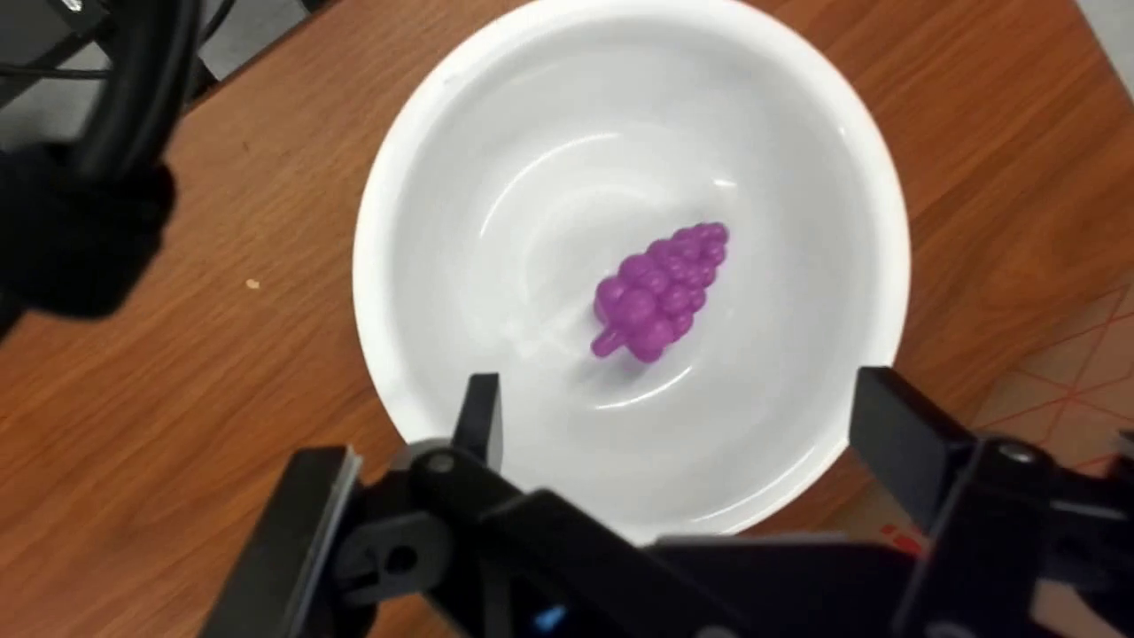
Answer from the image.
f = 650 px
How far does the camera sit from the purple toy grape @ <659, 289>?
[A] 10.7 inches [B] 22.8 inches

A

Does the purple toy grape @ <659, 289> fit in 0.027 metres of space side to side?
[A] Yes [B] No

B

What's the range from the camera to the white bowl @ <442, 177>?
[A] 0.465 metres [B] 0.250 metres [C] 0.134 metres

B

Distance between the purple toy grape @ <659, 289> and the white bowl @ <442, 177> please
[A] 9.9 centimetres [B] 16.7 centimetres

A

